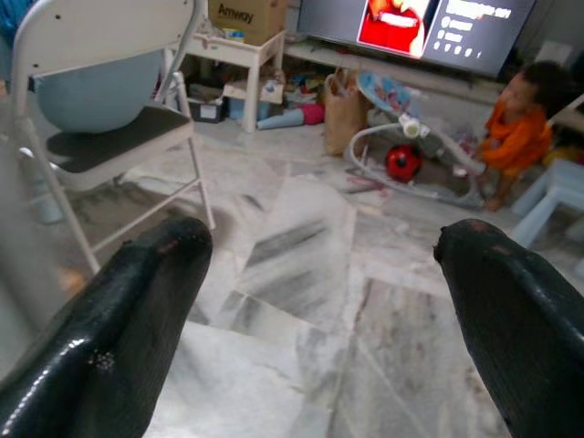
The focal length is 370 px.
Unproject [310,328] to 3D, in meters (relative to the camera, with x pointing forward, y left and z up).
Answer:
(0.969, -0.046, -0.300)

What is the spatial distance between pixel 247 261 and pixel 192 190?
0.396 metres

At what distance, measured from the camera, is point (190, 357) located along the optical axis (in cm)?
86.1

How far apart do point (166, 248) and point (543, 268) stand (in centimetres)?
7.4

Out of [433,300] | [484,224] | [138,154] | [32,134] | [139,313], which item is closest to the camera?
[139,313]

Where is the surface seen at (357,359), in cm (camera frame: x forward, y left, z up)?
(92.1, -16.0, -36.3)

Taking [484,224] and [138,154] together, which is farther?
[138,154]

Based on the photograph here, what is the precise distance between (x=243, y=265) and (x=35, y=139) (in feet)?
2.000

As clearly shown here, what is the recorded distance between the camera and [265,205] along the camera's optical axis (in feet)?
4.418

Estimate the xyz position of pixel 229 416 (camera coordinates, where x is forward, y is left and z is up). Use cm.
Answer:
(77.8, 13.4, -42.7)

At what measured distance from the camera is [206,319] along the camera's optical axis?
0.945 metres

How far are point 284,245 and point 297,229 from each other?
94 mm

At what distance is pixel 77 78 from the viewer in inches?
27.12

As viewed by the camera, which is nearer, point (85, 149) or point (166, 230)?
point (166, 230)

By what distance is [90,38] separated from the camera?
63.0cm

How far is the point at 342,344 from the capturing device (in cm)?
94.8

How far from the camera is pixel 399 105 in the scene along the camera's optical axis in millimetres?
1618

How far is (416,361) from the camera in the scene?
94.0 cm

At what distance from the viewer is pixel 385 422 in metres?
0.819

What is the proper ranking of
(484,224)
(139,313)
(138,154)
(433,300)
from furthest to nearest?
1. (433,300)
2. (138,154)
3. (484,224)
4. (139,313)

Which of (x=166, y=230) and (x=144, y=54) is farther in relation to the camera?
(x=144, y=54)

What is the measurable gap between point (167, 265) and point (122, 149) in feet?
2.728

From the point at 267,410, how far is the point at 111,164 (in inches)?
24.74
